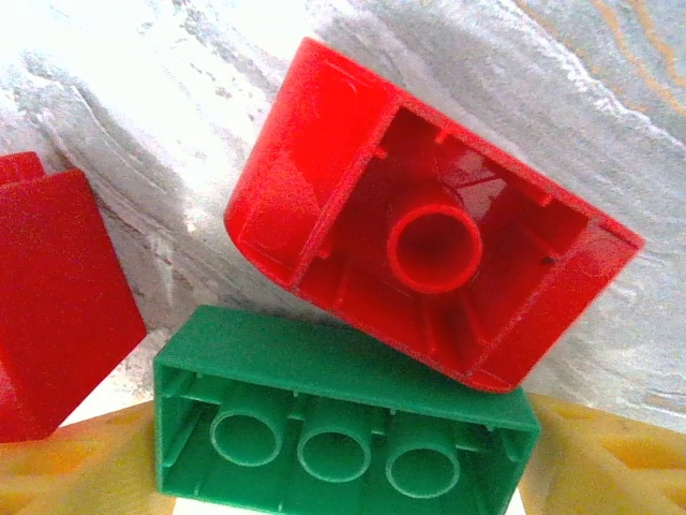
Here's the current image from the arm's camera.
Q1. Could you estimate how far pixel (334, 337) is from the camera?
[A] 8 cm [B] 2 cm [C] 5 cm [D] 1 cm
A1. A

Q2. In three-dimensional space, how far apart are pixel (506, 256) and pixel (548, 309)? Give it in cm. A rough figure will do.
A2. 1 cm

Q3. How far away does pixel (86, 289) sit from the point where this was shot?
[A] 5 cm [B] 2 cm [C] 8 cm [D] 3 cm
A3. C

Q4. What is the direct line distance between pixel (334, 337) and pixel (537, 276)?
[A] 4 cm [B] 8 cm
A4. A

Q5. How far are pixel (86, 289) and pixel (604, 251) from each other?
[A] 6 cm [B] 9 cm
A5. B

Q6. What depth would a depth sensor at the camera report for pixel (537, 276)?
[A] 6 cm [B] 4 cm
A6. A

